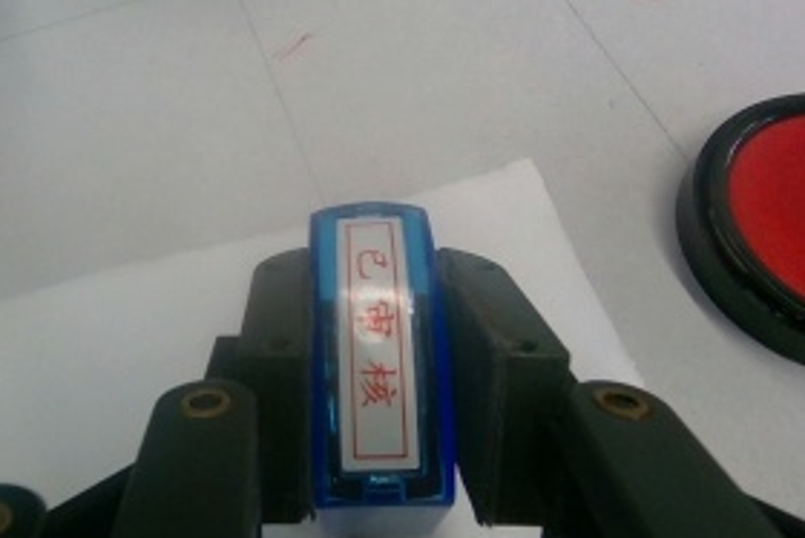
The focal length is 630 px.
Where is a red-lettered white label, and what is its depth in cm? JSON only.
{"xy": [380, 447], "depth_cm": 8.0}
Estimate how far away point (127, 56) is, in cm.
19.2
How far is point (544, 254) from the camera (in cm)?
15.0
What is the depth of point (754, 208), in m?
0.138
